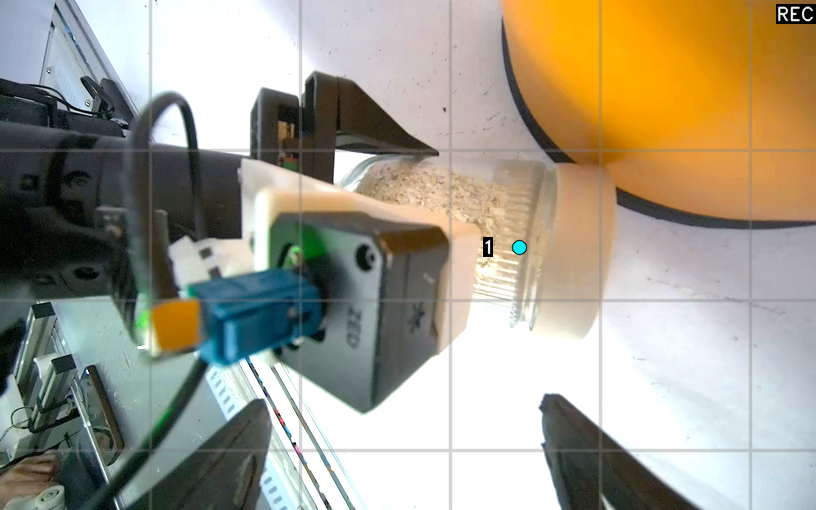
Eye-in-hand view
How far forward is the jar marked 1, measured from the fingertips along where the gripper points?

approximately 4.5 centimetres

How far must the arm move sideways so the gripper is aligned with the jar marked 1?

right: 4.8 centimetres

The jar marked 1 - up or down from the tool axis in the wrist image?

up

